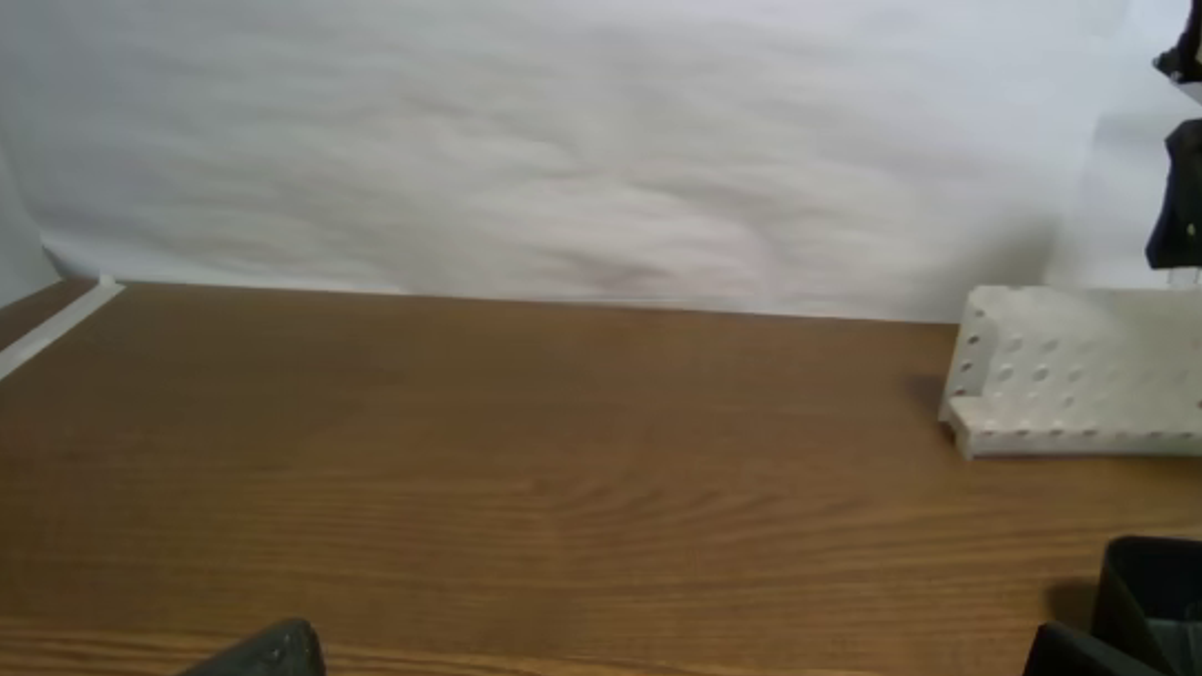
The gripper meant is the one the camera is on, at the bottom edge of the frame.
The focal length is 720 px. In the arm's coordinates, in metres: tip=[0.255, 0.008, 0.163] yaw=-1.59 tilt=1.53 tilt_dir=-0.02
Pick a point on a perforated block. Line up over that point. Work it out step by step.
Perforated block: pixel (1116, 371)
Where the gripper would land: below the picture
Gap right in the picture ≈ 0.257 m
Gap up in the picture ≈ 0.336 m
Picture right, in the arm's axes = (cos(yaw), sin(yaw)) = (cos(-1.59), sin(-1.59)) = (-0.019, -1.000)
Picture up, in the arm's axes = (-sin(yaw), cos(yaw)) = (1.000, -0.019)
Move = gap right × picture right + gap up × picture up = 0.257 × (-0.019, -1.000) + 0.336 × (1.000, -0.019) = (0.331, -0.263) m
New position = tip + move = (0.255, 0.008) + (0.331, -0.263) = (0.586, -0.255) m
Distance to move = √(0.331² + (-0.263)²) = 0.423 m
Already lined up (within 0.02 m)? 0.423 ≥ 0.02, so no
